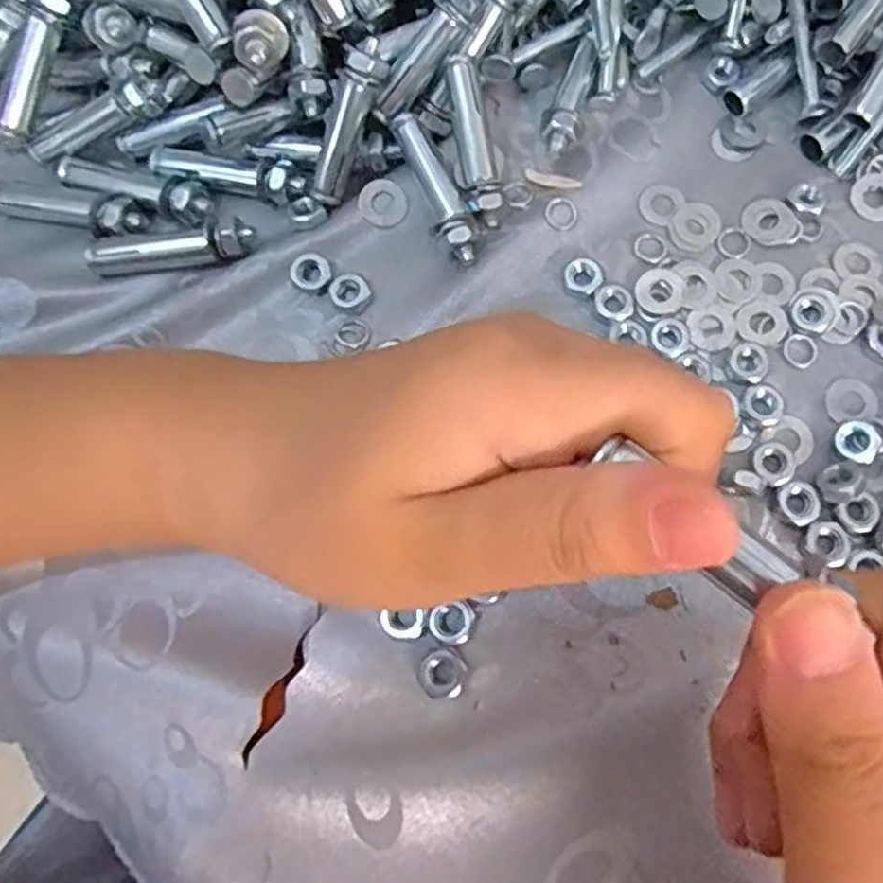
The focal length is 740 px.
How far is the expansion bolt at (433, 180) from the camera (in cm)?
25.5
